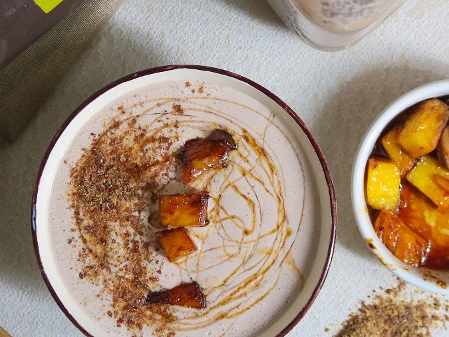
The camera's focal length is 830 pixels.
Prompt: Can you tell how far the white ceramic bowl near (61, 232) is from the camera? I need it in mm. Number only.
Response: 434

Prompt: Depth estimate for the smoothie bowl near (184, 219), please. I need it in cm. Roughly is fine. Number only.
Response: 43

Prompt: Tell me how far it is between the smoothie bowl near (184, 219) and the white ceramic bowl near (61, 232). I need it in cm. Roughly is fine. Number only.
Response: 7

